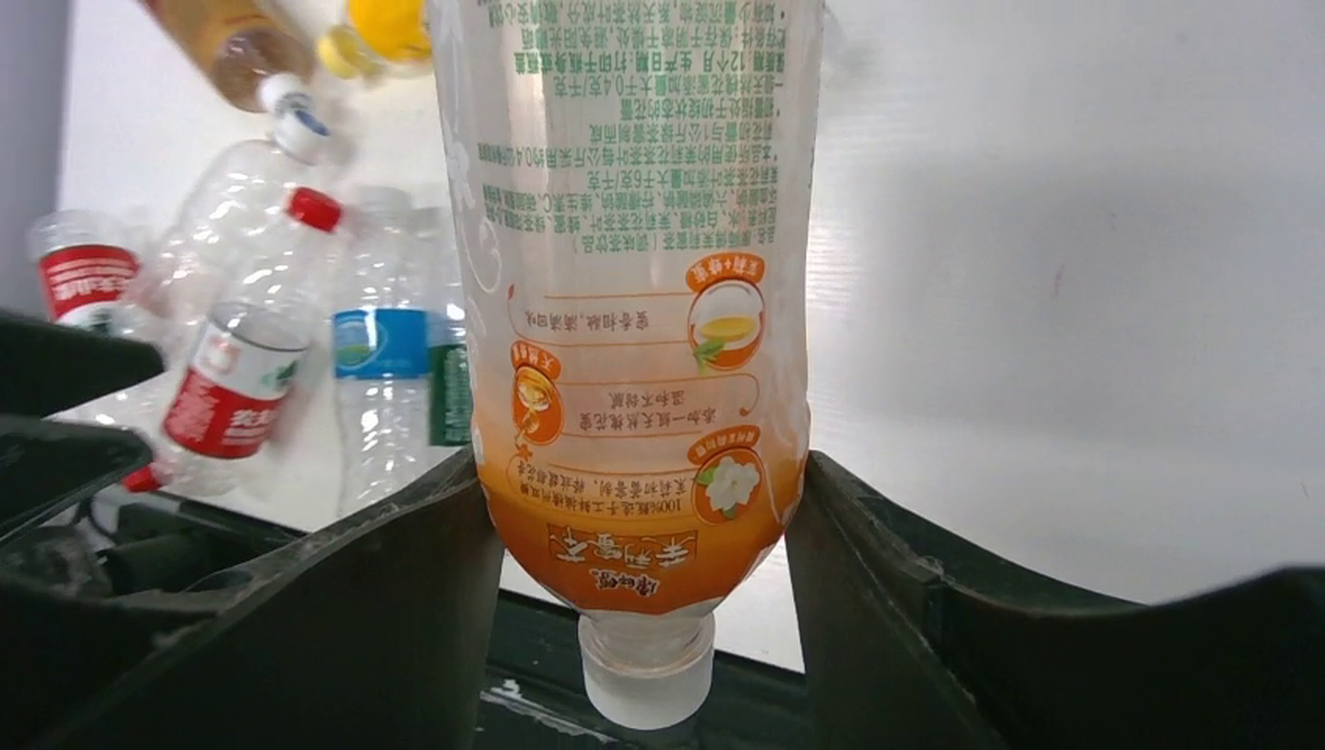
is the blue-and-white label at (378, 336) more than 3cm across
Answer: yes
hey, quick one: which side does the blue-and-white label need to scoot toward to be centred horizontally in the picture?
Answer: right
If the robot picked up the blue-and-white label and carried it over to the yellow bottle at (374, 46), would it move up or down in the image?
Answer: up
